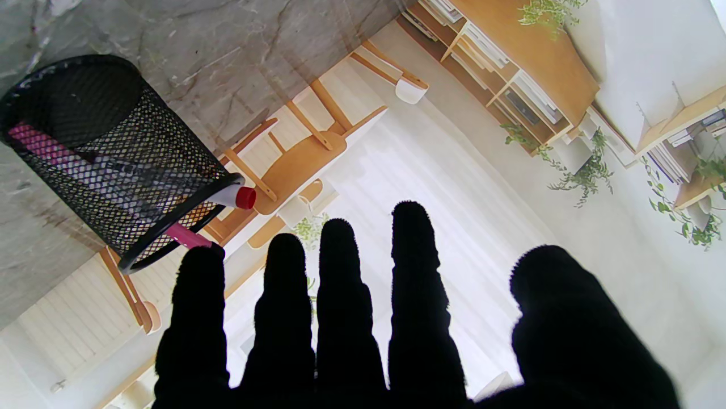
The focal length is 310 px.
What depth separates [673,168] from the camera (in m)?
0.637

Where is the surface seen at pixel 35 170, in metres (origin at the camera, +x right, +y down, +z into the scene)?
(-0.173, -0.020, 0.165)

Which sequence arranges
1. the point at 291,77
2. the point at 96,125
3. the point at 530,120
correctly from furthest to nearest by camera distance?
the point at 530,120
the point at 291,77
the point at 96,125

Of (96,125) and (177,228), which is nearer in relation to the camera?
(96,125)

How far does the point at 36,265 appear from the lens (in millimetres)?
328

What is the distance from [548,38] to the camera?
0.580 m

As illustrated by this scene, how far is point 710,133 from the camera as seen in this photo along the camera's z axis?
684 mm

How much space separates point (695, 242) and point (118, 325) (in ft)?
3.428

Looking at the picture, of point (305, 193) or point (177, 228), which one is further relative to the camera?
point (305, 193)

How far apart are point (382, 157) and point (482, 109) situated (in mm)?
197

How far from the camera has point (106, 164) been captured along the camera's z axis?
0.174 meters

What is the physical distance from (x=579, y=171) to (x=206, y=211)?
590mm

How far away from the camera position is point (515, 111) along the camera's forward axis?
0.532 m

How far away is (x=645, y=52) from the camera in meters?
0.627

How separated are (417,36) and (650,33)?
516 millimetres

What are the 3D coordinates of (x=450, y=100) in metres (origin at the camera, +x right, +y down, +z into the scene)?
(0.160, -0.181, 0.524)

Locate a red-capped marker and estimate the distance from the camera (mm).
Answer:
[238,196], 186 mm

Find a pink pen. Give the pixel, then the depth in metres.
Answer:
(187, 234), 0.220 metres

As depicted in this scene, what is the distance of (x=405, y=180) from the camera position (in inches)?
19.33
